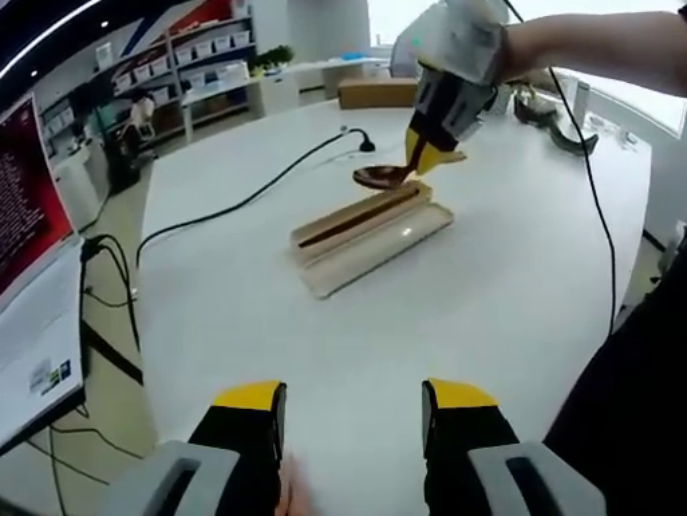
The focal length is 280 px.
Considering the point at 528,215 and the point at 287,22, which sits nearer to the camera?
the point at 528,215

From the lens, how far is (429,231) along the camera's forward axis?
396 mm

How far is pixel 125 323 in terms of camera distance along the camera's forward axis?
4.477 ft

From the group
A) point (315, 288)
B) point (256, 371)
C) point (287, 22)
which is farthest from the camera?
point (287, 22)

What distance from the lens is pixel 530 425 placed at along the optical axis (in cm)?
18.7

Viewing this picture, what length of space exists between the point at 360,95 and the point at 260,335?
900mm

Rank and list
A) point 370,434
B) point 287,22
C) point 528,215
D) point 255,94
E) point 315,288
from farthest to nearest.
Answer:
point 287,22 > point 255,94 > point 528,215 > point 315,288 > point 370,434

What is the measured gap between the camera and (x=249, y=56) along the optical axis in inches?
159.46

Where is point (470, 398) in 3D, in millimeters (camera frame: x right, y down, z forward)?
(43, 49, 82)

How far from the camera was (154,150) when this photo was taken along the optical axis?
146.87 inches

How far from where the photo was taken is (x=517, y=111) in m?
0.794

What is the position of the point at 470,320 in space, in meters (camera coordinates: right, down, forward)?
(0.139, 0.070, 0.285)

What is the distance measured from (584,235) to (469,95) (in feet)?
1.150

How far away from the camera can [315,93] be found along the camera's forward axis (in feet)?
14.036

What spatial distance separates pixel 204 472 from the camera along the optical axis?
48 mm

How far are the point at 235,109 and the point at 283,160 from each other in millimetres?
4635

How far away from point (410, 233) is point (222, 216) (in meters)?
0.335

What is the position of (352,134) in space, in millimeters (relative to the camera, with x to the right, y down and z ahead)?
(22, -332, 715)

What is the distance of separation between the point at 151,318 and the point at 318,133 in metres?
0.646

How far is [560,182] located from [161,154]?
469.8 centimetres

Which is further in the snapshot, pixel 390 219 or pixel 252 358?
pixel 390 219

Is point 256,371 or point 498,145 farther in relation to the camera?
point 498,145

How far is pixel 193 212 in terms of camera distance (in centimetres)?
51.8
